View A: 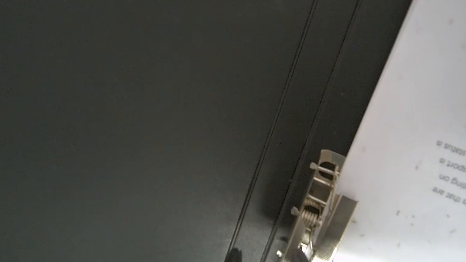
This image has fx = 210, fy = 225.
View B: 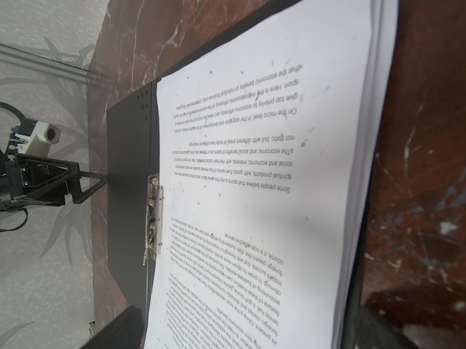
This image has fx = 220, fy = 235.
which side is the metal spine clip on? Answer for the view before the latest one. right
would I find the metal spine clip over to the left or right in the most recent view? left
